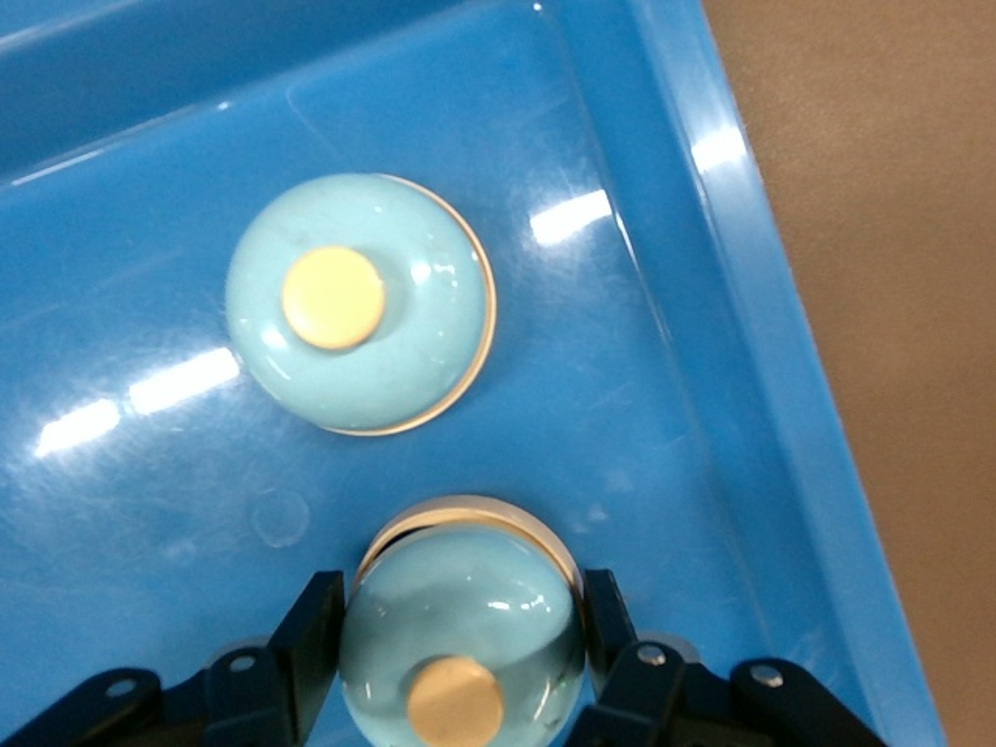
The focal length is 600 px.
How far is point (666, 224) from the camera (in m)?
0.144
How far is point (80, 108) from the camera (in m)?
0.145
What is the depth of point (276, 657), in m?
0.115
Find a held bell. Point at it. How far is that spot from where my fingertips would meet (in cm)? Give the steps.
Where the fingertips would meet: pixel (461, 595), depth: about 16.4 cm
Held bell: pixel (462, 663), depth: about 12.1 cm
Forward = object depth - fingertip depth = 12.1 - 16.4 = -4.3 cm
Right of the fingertips: about 0.3 cm
Down from the fingertips: about -0.2 cm
Straight-line distance = sqrt(forward^2 + right^2 + down^2) = sqrt((-4.3)^2 + 0.3^2 + (-0.2)^2) = 4.3 cm
